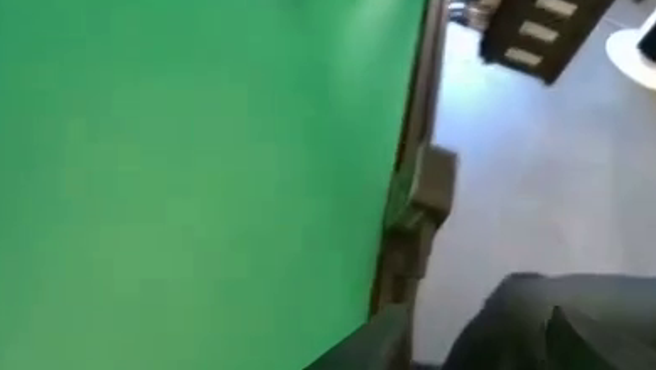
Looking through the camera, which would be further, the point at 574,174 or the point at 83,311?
the point at 574,174

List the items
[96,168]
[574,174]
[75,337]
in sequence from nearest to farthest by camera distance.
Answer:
[75,337] < [96,168] < [574,174]

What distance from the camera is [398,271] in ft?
1.041

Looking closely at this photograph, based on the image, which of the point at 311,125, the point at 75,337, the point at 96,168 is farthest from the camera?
the point at 311,125

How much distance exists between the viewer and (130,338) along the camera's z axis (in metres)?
0.290

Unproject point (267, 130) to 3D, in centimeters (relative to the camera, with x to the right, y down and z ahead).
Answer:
(-3.8, -3.5, 38.1)

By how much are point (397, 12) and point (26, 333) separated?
1.180 ft

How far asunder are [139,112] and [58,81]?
0.050 metres

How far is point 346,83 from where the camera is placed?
420 millimetres

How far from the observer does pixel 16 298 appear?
0.293 meters

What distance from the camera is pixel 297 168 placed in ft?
1.206

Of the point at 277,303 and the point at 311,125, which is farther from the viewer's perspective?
the point at 311,125

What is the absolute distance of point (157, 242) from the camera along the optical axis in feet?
1.058

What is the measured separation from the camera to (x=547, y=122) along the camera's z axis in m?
1.725

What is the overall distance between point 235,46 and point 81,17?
99 mm

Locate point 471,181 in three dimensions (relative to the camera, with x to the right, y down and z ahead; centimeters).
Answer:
(41.1, -1.1, 152.6)

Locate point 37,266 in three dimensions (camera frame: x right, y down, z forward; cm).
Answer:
(-14.7, 4.3, 30.3)

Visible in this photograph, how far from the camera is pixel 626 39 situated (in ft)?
6.782

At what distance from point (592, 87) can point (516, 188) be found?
631 millimetres

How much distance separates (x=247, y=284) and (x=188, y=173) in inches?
3.20

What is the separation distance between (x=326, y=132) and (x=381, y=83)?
7.1cm

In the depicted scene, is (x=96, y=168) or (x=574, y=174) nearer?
(x=96, y=168)

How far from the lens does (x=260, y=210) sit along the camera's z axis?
345 mm
